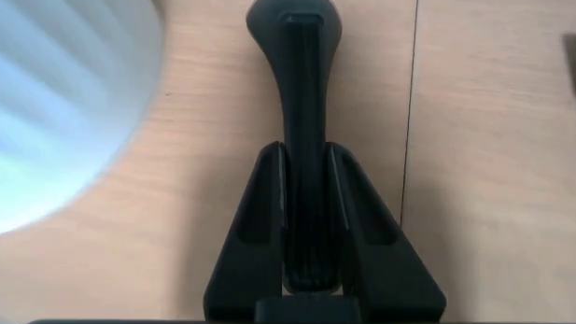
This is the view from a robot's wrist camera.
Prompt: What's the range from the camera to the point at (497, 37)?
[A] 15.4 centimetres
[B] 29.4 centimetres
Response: [A] 15.4 centimetres

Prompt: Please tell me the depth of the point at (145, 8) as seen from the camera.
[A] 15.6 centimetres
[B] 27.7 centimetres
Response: [A] 15.6 centimetres

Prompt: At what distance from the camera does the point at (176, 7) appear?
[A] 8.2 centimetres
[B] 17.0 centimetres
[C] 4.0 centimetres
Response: [B] 17.0 centimetres

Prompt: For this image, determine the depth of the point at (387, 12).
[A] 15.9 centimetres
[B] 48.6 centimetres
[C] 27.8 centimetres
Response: [A] 15.9 centimetres

